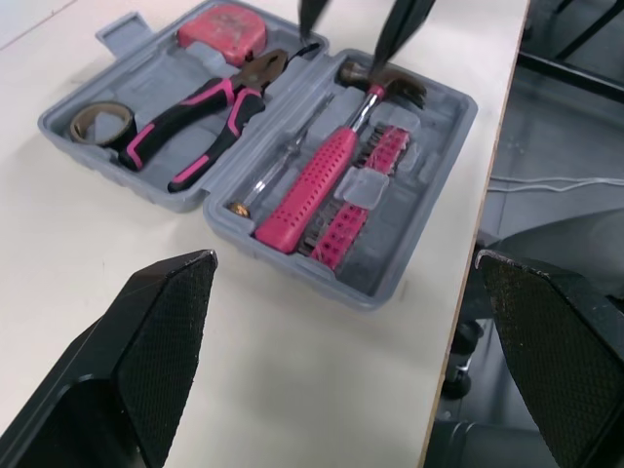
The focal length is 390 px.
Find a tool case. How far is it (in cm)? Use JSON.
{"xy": [154, 72], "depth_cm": 29.2}
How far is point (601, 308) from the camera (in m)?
0.066
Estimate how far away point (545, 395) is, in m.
0.073
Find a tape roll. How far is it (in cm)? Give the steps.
Position in the image: (83, 119)
Opposite edges: (73, 117), (136, 130)
Size in pixels = √((136 - 73)² + (130 - 117)²) = 64 px
Physical size ≈ 4.2 cm
Distance from the camera = focal length × physical size / size in pixels = 390 × 4.2 / 64 = 25.6 cm
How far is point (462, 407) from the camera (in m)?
0.806
